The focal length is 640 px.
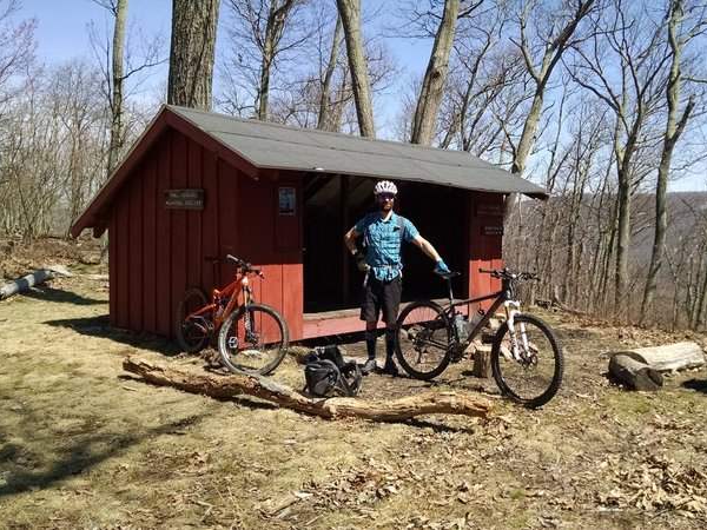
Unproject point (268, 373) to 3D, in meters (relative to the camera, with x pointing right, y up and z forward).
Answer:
(-0.88, -1.12, 6.67)

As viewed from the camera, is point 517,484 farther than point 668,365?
No

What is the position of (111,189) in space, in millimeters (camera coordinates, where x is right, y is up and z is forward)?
(-3209, 1010, 8721)

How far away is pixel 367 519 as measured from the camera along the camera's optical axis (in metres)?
3.63

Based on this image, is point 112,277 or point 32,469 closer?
point 32,469

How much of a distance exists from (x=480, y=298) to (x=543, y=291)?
59.9 ft

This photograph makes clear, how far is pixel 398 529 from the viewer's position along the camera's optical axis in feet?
11.6

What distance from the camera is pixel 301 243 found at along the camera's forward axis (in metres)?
7.84

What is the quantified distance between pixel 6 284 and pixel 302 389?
340 inches

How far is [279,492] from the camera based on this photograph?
399cm

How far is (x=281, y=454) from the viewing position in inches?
181

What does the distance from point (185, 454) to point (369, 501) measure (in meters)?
1.48

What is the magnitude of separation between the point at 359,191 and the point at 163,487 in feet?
24.0

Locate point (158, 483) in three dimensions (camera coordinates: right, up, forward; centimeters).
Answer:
(-123, -138, 413)

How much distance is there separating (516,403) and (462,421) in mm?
732

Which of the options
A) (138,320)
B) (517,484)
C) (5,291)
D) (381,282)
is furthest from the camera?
(5,291)

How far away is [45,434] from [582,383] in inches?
198

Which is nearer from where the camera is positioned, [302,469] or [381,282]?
[302,469]

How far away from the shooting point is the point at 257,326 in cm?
731

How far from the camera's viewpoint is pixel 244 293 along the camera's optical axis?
703 cm

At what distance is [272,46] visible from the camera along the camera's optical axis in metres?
21.1

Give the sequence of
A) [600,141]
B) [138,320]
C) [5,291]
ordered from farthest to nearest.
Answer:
[600,141], [5,291], [138,320]

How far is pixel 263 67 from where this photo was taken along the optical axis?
21.0 metres
